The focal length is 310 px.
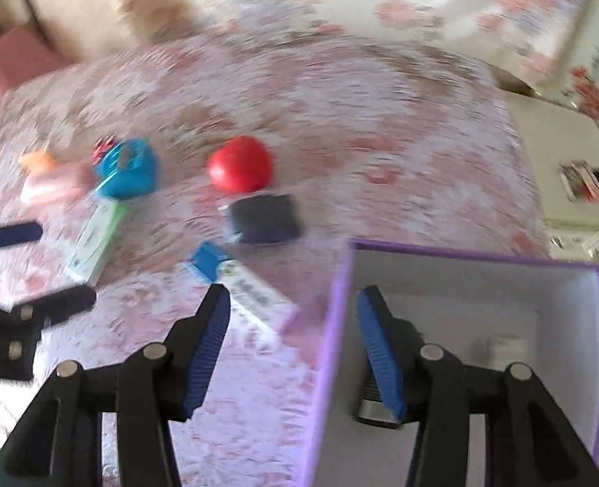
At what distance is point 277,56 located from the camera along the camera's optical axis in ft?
1.482

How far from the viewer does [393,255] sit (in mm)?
206

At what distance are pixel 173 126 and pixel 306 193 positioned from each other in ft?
0.737

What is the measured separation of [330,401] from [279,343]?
72mm

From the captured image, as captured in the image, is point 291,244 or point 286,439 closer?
point 286,439

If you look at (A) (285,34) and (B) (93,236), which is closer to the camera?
(B) (93,236)

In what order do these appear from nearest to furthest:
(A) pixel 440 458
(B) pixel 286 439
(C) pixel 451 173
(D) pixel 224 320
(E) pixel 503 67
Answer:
(A) pixel 440 458 < (D) pixel 224 320 < (B) pixel 286 439 < (C) pixel 451 173 < (E) pixel 503 67

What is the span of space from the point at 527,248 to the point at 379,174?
20.6 cm

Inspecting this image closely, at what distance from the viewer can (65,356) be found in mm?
273

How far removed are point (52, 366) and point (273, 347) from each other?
0.900 ft

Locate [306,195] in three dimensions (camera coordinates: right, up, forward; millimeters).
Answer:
(8, 52, 341)

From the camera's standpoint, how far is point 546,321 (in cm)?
25.0

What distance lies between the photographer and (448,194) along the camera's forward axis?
334 mm

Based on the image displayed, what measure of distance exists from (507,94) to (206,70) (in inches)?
33.86

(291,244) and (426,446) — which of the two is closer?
(426,446)

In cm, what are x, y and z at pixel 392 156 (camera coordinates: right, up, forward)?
(11.4, 10.4, 35.8)

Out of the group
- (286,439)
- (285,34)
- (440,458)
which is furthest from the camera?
(285,34)

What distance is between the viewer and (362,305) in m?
0.111

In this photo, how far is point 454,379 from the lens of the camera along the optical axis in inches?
2.70

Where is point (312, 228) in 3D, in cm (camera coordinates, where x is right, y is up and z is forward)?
(1.4, 1.5, 32.5)

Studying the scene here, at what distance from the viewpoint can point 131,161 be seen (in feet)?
1.031

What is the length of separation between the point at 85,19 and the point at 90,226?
0.918 m

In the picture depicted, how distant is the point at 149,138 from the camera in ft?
1.287
